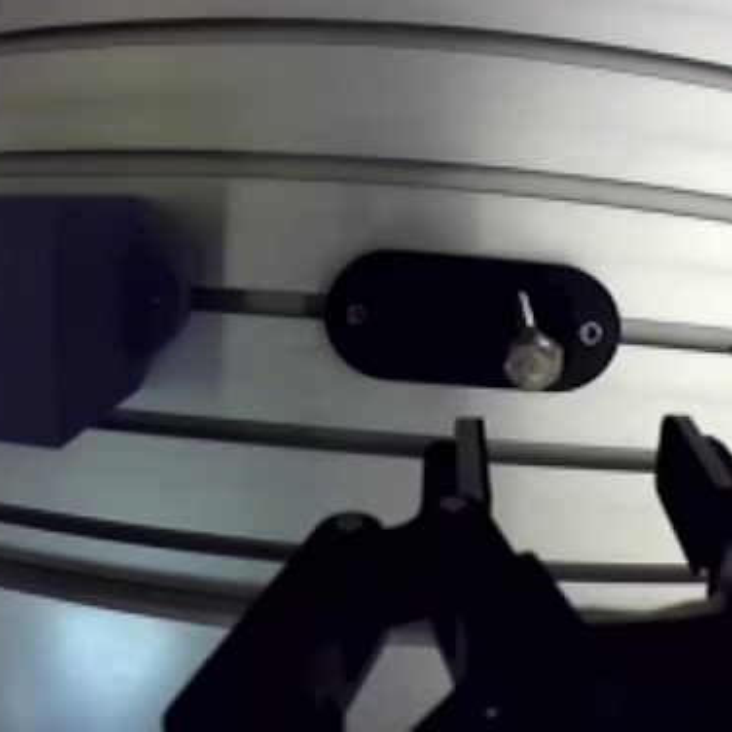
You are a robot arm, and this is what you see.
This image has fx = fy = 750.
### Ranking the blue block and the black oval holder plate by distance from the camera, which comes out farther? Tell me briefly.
Probably the black oval holder plate.

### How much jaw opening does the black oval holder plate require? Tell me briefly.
About 45 mm across.

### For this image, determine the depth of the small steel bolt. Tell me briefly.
Around 217 mm.

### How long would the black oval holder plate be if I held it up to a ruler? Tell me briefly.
106 mm or so.

